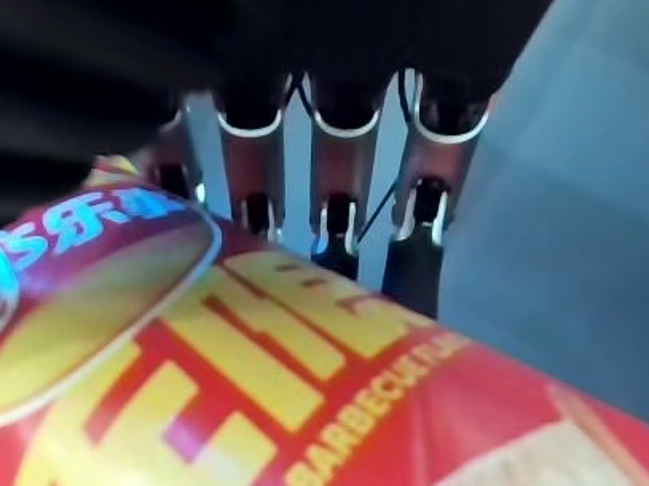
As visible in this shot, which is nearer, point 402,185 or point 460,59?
point 460,59

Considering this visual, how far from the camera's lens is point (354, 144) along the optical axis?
0.120 meters

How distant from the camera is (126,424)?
63 mm

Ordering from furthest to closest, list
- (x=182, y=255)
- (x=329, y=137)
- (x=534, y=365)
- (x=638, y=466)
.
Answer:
(x=534, y=365) → (x=329, y=137) → (x=182, y=255) → (x=638, y=466)

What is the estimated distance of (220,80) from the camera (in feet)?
0.215

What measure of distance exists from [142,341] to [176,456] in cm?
1.9

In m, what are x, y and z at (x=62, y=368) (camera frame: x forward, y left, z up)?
(0.071, 0.039, -0.019)

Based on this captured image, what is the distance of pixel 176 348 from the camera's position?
0.231 feet

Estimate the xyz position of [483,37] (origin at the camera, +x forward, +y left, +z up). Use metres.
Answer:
(0.076, -0.022, 0.028)

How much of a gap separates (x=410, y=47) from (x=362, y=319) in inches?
1.52

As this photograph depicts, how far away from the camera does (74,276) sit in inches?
3.24

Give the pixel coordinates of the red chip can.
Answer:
(337,472)

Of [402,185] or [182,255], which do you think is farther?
[402,185]

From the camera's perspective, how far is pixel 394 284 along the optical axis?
0.121 meters

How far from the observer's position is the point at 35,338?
76mm

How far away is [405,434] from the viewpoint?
0.059 metres
